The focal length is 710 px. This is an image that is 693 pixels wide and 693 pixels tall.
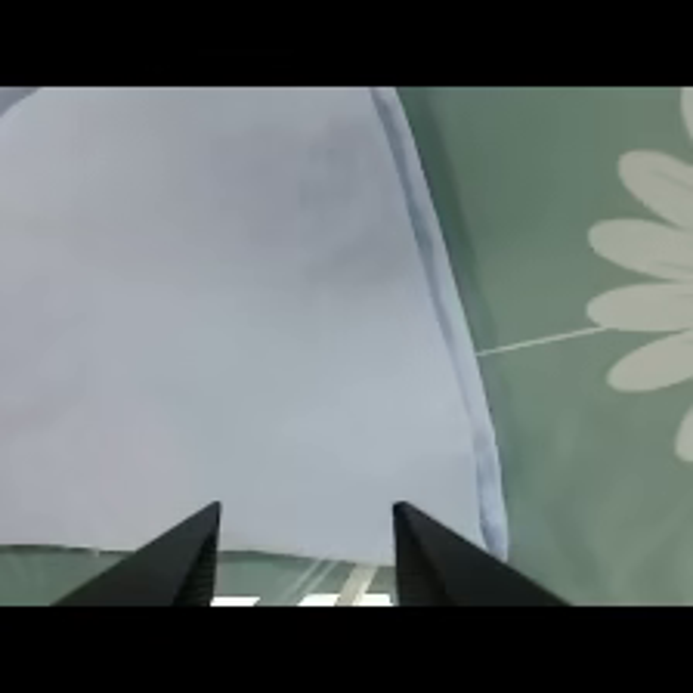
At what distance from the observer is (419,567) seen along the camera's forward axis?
169 millimetres

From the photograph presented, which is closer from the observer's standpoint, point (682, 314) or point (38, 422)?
point (682, 314)

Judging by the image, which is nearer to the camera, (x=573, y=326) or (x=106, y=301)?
(x=573, y=326)

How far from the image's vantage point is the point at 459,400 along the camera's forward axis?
251 mm

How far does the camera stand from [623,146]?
0.203 meters

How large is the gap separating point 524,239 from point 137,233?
0.512ft

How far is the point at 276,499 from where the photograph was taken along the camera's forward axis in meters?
0.303

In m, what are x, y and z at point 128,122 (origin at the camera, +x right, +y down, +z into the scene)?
(-0.068, -0.103, 0.279)

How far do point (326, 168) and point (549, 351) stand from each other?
0.098 metres

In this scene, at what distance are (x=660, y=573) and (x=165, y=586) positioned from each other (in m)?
0.179

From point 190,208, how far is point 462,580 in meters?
0.189

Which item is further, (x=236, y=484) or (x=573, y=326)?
(x=236, y=484)

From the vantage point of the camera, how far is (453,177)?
228mm

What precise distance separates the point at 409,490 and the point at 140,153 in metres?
0.170

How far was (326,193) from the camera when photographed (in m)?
0.249

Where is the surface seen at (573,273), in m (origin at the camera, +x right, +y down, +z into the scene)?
(0.084, -0.034, 0.220)

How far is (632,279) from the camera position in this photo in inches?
8.36

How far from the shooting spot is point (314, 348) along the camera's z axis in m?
0.272

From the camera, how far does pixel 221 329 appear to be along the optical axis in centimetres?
28.9

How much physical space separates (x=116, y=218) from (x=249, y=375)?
0.087 m

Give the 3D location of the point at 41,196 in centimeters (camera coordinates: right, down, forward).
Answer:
(-11.4, -8.3, 31.2)
